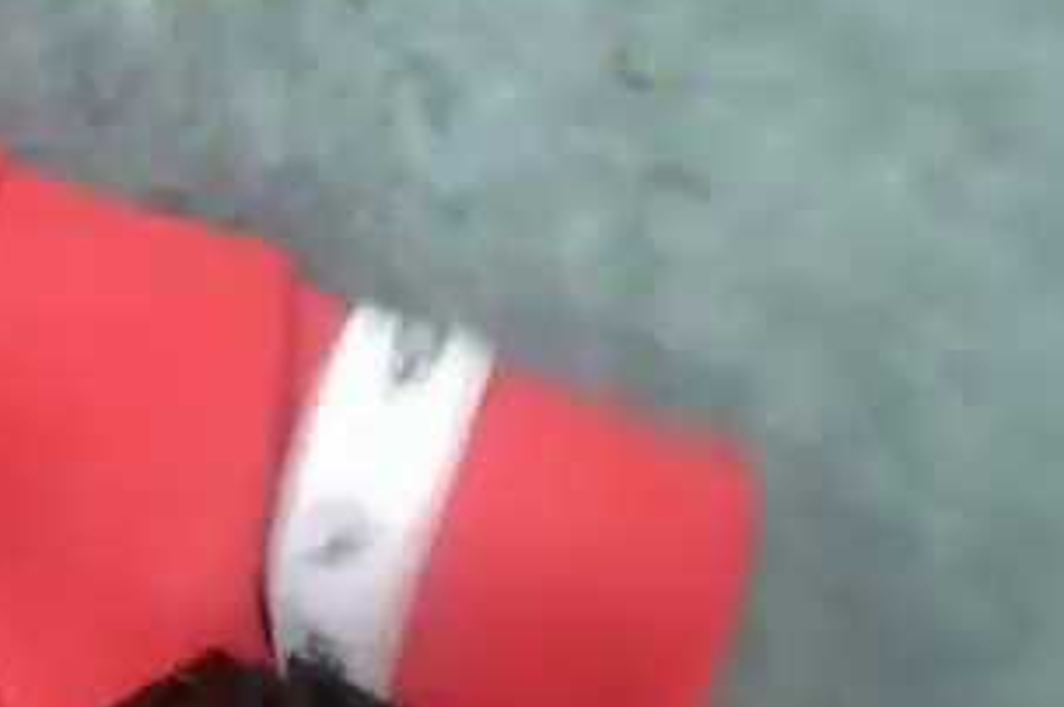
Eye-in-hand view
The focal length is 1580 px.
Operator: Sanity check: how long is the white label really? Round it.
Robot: Best guess, 3 cm.
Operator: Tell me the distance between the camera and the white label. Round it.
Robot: It's about 12 cm away.
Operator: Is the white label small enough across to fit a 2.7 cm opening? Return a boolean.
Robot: True
